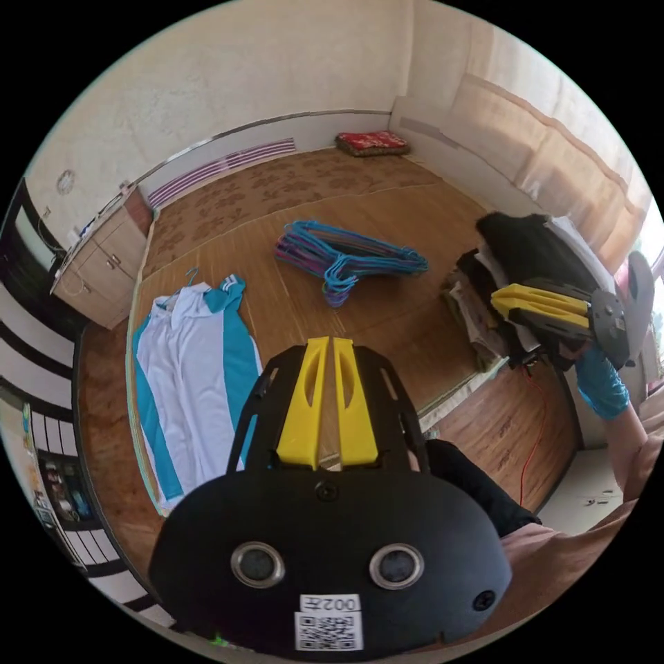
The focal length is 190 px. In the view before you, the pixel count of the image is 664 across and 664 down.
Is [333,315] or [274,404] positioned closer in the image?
[274,404]

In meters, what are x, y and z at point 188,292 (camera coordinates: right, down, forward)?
(-0.497, -0.150, 0.533)

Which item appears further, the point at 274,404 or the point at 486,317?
the point at 486,317

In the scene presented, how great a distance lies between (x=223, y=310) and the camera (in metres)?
0.553

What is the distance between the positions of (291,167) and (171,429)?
1.562m

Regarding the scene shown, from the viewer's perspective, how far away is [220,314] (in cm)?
55.1

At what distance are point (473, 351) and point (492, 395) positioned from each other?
753 mm

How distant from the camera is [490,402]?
932 millimetres

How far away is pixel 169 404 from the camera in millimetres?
439

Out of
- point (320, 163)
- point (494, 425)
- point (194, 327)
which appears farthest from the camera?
point (320, 163)

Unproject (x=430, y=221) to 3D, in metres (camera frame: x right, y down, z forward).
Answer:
(0.443, -0.547, 0.764)

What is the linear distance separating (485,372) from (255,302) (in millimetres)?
749

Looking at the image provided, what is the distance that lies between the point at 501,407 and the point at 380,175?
1.640m

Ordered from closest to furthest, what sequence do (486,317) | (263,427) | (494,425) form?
1. (263,427)
2. (486,317)
3. (494,425)

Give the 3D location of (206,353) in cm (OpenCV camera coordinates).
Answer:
(-39.0, 4.6, 50.8)

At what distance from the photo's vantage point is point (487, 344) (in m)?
0.471

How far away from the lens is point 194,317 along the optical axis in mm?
551

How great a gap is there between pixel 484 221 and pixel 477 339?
0.332m

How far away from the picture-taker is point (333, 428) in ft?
1.368

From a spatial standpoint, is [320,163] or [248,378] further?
[320,163]

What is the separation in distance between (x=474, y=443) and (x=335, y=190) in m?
1.593

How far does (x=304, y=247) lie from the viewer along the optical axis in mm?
564

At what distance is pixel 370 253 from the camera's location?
0.553m
